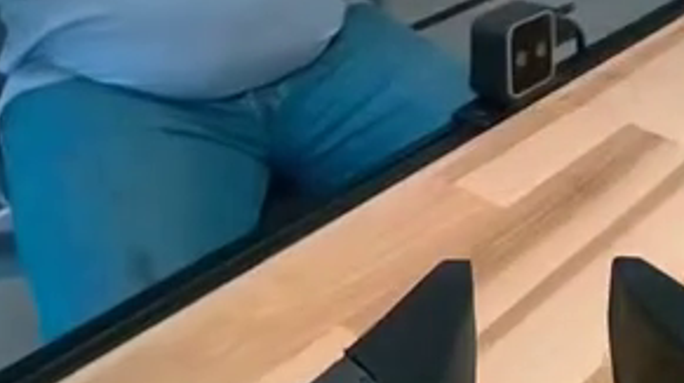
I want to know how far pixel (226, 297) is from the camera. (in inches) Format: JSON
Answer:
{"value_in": 12.8}
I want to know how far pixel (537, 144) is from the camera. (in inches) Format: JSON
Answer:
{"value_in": 15.7}
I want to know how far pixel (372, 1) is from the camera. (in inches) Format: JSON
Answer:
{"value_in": 43.6}
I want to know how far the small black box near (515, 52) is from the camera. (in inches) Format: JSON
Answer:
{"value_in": 16.1}
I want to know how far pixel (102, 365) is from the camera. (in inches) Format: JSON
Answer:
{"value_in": 11.9}
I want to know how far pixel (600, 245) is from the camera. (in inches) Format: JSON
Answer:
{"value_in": 12.8}
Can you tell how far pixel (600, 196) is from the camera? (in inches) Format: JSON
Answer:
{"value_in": 14.0}
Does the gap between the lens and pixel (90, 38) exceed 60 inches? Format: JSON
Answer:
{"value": false}
